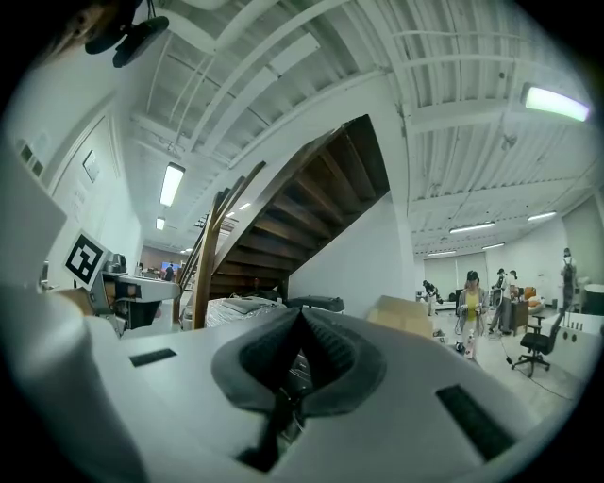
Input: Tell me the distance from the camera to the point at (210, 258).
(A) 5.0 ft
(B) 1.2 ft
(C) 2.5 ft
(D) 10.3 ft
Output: (A) 5.0 ft
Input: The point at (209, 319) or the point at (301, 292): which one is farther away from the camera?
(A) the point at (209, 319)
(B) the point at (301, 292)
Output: (B) the point at (301, 292)
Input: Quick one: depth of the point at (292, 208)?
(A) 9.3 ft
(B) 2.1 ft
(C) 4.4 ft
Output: (C) 4.4 ft
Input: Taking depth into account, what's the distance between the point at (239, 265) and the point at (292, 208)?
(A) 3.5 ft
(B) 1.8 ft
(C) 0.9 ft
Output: (A) 3.5 ft
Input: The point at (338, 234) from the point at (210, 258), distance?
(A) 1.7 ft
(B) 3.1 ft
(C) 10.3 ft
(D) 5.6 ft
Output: (D) 5.6 ft
